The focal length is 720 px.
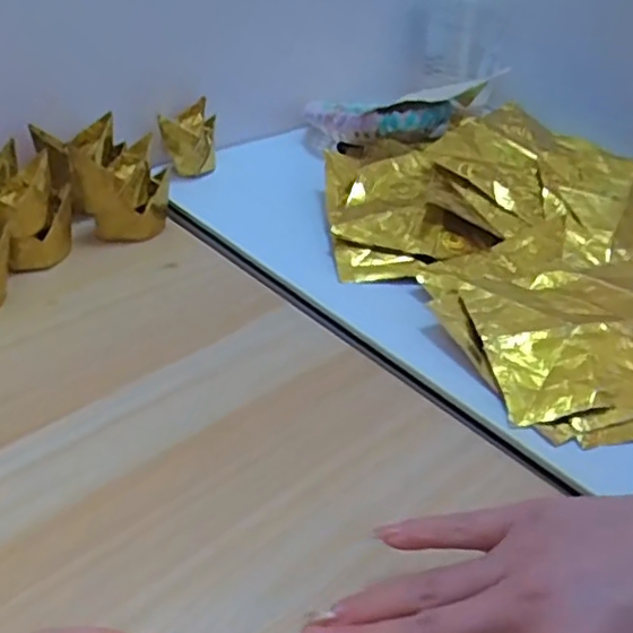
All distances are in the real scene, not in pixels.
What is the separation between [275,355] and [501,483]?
14.6 centimetres

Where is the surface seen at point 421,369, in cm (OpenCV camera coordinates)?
(5.9, 3.0, 41.0)

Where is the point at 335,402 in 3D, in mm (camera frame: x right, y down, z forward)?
(10, 47, 391)

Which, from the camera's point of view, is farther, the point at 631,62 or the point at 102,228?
the point at 631,62

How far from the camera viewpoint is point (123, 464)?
34.6 cm

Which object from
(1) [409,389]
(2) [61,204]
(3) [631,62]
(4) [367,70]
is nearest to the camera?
(1) [409,389]

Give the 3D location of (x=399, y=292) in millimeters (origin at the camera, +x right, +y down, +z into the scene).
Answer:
(54, -16, 469)

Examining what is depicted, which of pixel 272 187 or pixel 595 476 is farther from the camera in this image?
pixel 272 187

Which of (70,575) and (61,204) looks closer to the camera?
(70,575)

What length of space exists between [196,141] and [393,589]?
37.6 centimetres

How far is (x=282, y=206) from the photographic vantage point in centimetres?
55.2

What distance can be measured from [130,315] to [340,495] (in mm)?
184

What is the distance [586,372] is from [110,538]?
25.5 cm

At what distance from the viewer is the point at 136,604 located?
0.954 ft

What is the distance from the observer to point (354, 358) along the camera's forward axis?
420 millimetres

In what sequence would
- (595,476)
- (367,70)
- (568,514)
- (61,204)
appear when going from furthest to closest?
(367,70) > (61,204) > (595,476) > (568,514)

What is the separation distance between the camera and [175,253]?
1.639 ft

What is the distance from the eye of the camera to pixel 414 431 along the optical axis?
1.256 ft

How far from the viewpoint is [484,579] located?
0.907ft

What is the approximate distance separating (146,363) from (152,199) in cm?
14.7

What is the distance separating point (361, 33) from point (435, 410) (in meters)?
0.453

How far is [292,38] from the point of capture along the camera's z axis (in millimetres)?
733

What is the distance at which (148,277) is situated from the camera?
18.74 inches
